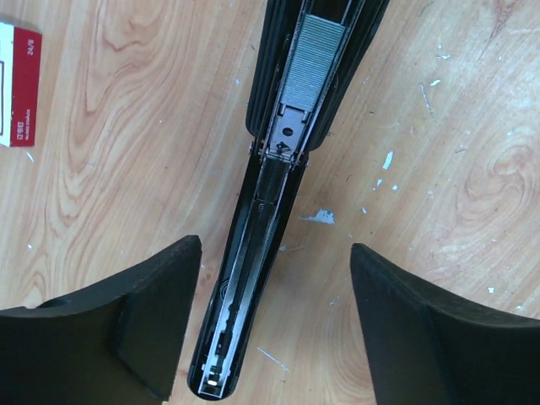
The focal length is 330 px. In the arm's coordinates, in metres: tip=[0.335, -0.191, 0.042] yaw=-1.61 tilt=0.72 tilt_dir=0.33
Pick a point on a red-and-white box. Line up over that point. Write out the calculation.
Red-and-white box: pixel (19, 42)
Spot straight below the gripper: (273, 246)
Offset right in the image ~ -0.153 m
Offset up in the image ~ 0.096 m
Image right, in the arm's axes = (cos(yaw), sin(yaw)) = (cos(-1.61), sin(-1.61)) = (-0.039, -0.999)
Image up, in the arm's axes = (-sin(yaw), cos(yaw)) = (0.999, -0.039)
Move = offset right * image right + offset up * image up = -0.153 * (-0.039, -0.999) + 0.096 * (0.999, -0.039) = (0.102, 0.149) m
Target = tip + move = (0.335, -0.191) + (0.102, 0.149) = (0.437, -0.042) m
Distance to move = sqrt(0.102**2 + 0.149**2) = 0.181 m
Lined up before the move (within 0.02 m)? 0.181 >= 0.02, so no
